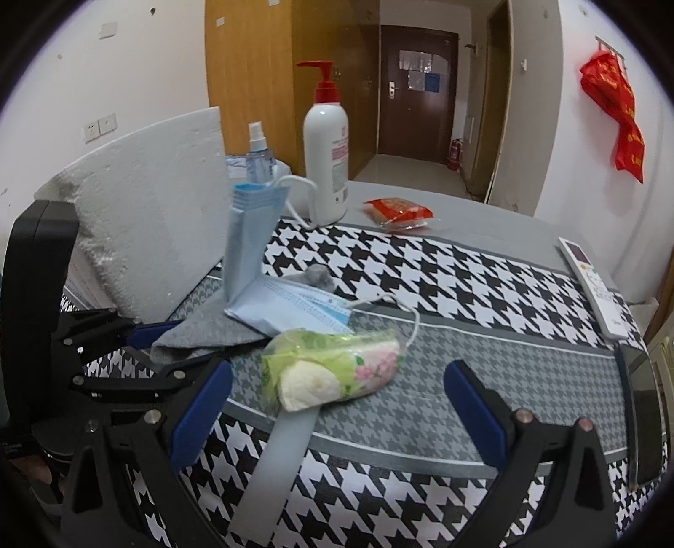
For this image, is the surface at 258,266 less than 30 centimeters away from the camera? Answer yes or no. Yes
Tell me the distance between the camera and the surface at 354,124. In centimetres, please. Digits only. 211.2
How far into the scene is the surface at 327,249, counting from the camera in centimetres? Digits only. 27.4
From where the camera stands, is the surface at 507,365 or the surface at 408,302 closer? surface at 507,365
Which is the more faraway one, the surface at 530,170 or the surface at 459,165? surface at 459,165
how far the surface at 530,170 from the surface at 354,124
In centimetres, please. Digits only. 170.5
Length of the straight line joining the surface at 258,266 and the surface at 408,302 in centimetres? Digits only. 12.6
